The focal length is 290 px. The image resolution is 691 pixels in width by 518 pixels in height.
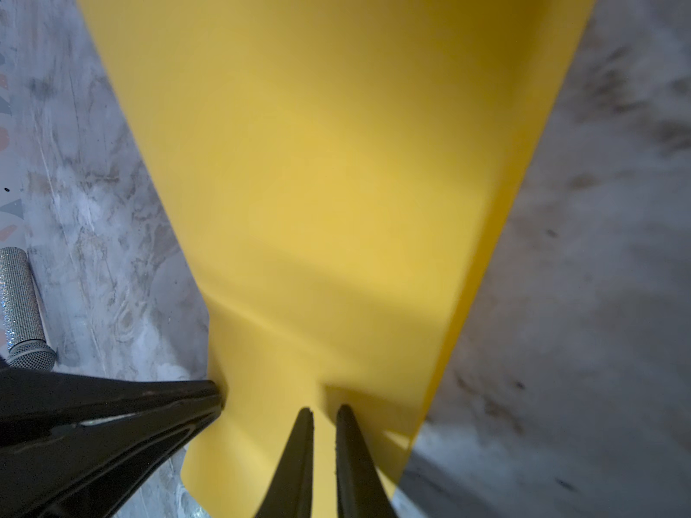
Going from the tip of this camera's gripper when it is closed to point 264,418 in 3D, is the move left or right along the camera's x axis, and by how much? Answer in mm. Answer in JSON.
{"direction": "left", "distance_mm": 27}

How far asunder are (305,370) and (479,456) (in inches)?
2.17

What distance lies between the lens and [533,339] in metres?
0.065

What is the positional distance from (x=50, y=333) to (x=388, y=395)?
1.851 ft

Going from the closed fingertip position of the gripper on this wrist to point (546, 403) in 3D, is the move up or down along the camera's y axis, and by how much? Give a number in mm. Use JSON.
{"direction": "up", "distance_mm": 21}

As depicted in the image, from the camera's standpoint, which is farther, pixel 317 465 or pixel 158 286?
pixel 158 286

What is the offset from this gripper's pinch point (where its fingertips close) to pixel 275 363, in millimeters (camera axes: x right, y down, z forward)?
(-20, -12, 16)

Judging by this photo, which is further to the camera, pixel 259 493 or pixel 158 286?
pixel 158 286

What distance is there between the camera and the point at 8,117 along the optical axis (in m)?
0.436

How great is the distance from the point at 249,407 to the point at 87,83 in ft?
0.806

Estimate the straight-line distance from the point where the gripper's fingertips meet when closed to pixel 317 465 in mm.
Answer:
24

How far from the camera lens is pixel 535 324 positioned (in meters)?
0.064

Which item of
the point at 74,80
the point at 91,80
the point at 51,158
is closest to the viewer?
the point at 91,80

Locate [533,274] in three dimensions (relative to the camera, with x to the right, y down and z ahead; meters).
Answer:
(0.039, 0.003, 0.063)

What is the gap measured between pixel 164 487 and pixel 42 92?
0.377m

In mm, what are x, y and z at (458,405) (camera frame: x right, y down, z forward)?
(28, 34, 75)

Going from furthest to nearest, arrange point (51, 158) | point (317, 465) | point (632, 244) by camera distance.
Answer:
point (51, 158) > point (317, 465) > point (632, 244)

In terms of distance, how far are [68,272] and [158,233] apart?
24.5 cm

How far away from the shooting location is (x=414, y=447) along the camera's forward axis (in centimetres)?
8.4

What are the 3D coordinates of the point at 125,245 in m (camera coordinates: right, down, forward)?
(-0.154, -0.008, 0.192)

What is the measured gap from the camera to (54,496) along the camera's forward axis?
8.6cm

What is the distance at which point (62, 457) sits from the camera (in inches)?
3.55

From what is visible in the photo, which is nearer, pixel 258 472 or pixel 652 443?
pixel 652 443

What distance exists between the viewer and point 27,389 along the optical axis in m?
0.096

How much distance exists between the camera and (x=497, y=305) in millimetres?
68

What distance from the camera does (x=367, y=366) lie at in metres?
0.088
